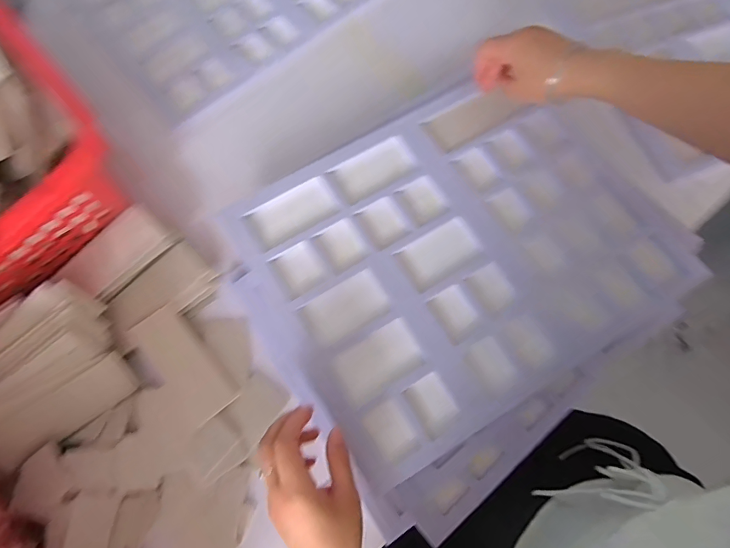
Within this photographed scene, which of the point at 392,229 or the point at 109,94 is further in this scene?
the point at 109,94

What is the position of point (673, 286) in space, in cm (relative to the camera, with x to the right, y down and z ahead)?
(33.7, 1.4, 48.1)

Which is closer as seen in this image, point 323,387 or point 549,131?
point 323,387

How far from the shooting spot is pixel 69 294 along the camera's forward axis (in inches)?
17.98

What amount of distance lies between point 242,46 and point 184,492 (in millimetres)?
601

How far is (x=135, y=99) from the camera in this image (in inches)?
24.10

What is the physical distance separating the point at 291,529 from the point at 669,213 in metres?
0.53

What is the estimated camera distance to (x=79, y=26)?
651mm

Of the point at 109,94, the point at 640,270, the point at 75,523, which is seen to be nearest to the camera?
the point at 75,523

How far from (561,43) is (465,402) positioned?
37.0 cm

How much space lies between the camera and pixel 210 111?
25.00 inches

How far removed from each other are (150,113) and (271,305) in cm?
35.4

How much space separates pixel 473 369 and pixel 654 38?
55.9cm

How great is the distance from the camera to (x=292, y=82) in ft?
2.13

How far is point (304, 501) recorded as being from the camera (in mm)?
342

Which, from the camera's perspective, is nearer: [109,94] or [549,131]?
[549,131]

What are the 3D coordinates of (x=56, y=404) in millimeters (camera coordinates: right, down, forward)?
(-318, 135, 446)

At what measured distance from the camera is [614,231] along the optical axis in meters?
0.51

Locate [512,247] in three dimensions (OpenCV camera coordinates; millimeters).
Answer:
(167, -30, 495)

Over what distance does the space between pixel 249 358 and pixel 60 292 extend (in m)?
0.21

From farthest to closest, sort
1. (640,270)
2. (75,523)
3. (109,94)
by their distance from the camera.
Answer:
(109,94) > (640,270) > (75,523)

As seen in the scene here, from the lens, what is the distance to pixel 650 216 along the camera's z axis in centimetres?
51.2

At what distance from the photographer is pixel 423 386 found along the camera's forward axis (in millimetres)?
443
